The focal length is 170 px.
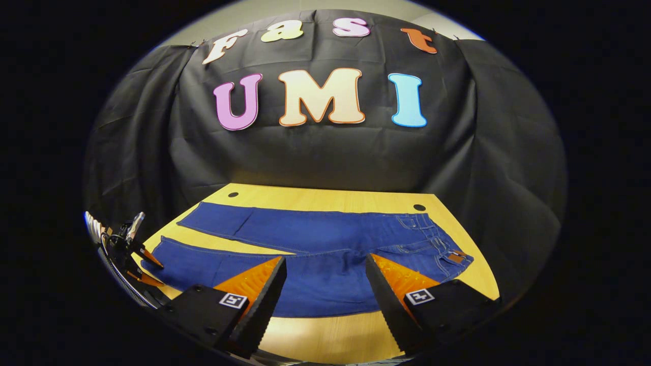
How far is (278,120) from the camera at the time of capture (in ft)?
2.156

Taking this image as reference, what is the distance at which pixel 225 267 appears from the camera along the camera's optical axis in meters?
0.294

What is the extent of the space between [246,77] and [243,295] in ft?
2.822

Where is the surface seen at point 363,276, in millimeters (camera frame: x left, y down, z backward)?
(-86, 223, -304)

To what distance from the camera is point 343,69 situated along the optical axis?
53.4 centimetres

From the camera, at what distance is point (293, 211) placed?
22.37 inches

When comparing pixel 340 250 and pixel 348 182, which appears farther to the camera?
pixel 348 182

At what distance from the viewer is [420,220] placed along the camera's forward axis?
0.478 metres

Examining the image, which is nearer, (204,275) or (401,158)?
(204,275)

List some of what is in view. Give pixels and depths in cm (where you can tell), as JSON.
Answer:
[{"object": "tabletop", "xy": [330, 335]}, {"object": "jeans", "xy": [326, 239], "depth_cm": 42.9}]

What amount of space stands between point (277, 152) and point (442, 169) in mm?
847

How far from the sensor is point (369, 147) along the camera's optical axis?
2.267 ft

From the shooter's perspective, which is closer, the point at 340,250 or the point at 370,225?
the point at 340,250

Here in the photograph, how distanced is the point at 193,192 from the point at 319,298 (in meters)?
0.992

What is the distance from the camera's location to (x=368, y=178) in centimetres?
76.1

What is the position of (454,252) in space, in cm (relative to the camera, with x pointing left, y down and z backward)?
(-36.1, 20.5, -31.1)

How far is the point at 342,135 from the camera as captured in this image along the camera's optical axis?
2.227 ft

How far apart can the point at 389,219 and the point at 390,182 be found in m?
0.315
